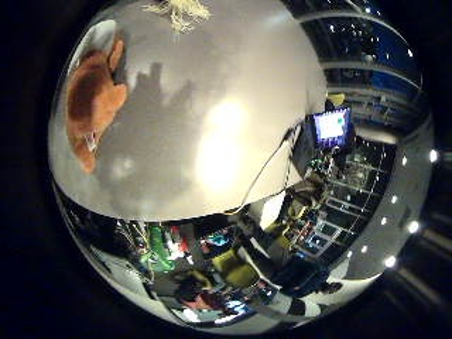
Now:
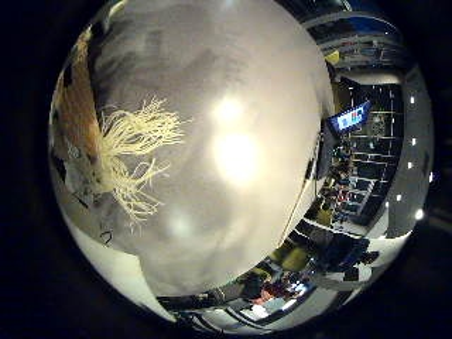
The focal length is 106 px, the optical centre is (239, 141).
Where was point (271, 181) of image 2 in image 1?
[259, 98]
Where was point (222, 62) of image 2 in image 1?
[256, 31]
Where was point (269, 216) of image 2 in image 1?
[247, 130]
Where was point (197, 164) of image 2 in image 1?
[230, 46]
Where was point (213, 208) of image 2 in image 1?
[222, 69]
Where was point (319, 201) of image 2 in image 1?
[282, 227]
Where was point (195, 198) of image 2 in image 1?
[219, 55]
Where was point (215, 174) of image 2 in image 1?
[234, 56]
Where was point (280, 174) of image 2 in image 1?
[265, 102]
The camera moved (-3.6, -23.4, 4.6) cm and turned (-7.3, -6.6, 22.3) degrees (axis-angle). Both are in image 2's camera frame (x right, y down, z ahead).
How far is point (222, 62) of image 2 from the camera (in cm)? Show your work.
Same point in image 1: (256, 31)
Lens distortion: too large to triangulate
Depth by eye ≈ 11.8 cm
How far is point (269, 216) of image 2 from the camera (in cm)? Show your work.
Same point in image 1: (247, 130)
Lens distortion: too large to triangulate
Depth by eye ≈ 19.7 cm
